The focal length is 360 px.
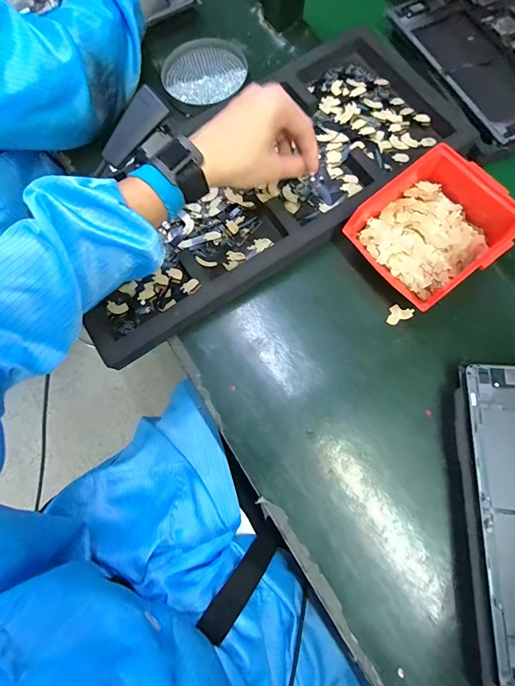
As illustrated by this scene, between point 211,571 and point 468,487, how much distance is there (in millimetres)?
288

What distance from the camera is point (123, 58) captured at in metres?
0.424

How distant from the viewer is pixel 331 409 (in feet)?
1.227

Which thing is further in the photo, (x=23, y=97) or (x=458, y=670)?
(x=23, y=97)

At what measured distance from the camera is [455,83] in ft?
1.462

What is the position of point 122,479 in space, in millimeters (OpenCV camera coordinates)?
(-180, 181, 486)

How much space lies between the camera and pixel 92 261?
0.292 metres

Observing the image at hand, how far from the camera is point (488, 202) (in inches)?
14.84

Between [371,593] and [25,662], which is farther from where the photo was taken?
[371,593]

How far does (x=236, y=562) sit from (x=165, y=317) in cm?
31.2

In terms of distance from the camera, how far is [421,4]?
46.8cm

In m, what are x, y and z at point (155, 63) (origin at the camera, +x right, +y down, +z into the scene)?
(-0.142, -0.386, 0.475)

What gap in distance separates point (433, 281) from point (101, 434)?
955 mm

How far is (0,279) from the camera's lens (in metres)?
0.275

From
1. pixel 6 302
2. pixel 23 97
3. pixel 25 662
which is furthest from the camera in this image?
pixel 23 97

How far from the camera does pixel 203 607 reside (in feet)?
1.300

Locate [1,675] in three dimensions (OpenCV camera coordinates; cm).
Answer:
(-13.5, 17.4, 19.7)

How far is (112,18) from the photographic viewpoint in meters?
0.389

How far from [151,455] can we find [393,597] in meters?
0.324

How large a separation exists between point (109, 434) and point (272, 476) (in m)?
0.801

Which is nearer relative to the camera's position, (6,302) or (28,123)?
(6,302)

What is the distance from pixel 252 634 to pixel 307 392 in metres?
0.275

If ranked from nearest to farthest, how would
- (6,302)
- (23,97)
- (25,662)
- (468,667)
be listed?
(25,662) < (6,302) < (468,667) < (23,97)
